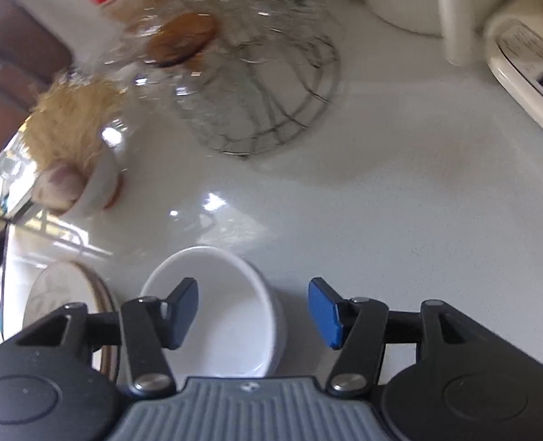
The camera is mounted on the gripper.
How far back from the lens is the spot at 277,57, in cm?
33.2 cm.
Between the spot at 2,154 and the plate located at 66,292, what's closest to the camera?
The plate located at 66,292.
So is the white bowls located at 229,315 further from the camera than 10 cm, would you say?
Yes.
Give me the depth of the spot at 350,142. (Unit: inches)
10.7 in.
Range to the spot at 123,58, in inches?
9.6 in.
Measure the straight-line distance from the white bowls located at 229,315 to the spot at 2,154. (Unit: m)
0.541 m.
